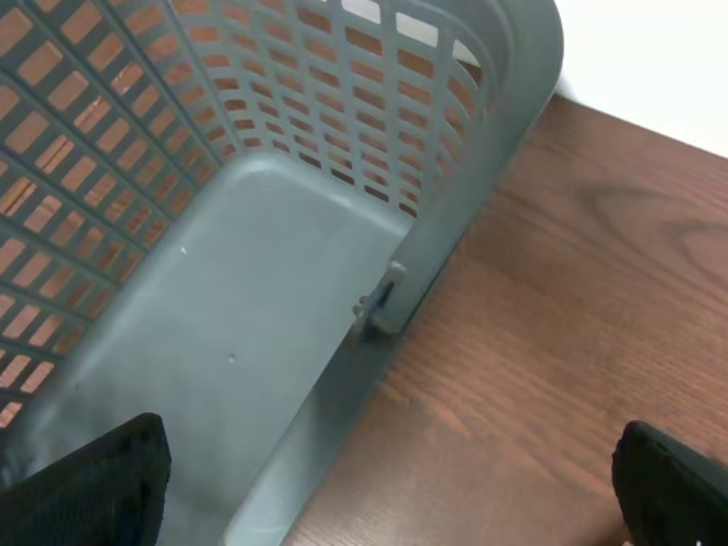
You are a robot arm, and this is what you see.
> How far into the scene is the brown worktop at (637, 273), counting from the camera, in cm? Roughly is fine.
Around 43 cm.
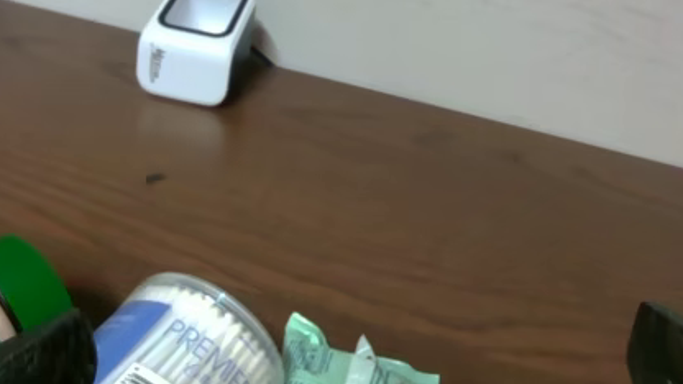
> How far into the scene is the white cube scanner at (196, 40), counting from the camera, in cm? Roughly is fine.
Around 49 cm.
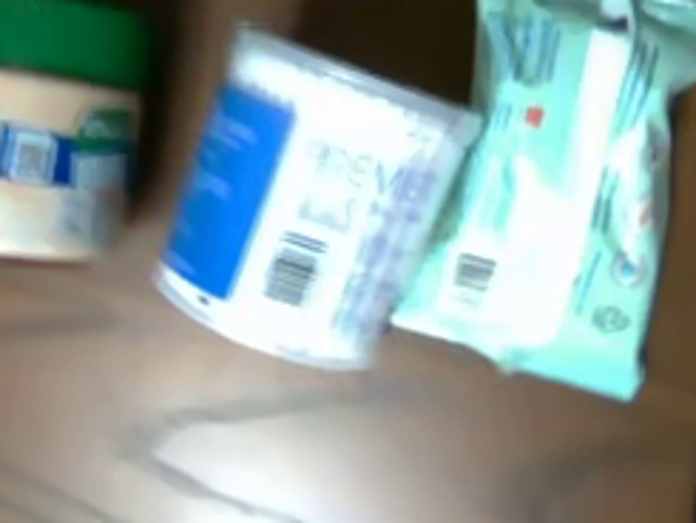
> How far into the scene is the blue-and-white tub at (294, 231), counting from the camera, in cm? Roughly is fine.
Around 25 cm.
